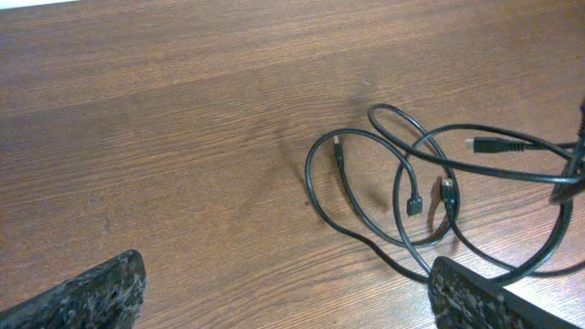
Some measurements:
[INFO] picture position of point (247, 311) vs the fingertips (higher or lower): lower
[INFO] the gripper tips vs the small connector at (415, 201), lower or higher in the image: lower
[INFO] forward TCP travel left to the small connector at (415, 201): 22 cm
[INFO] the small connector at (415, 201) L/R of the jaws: right
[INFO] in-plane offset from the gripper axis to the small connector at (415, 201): 14 cm to the right, then 12 cm down
